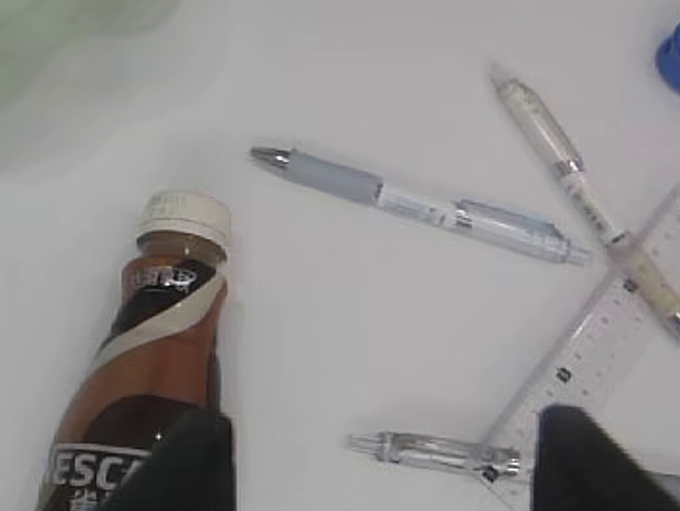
[request] Tap the ruler at x=613, y=326 on its left side, camera view. Does the ruler at x=613, y=326 end up closer or farther, relative to the coffee bottle at x=156, y=365?
(A) closer (B) farther
[reply] B
[request] Would moving the gripper left in the camera's view bring it closer to the ruler at x=613, y=326?
(A) no (B) yes
[reply] A
[request] The coffee bottle at x=156, y=365 should sit in the middle of the final image. Adding canvas is not allowed, only trimming: which side, left or right?
(A) right (B) left
[reply] A
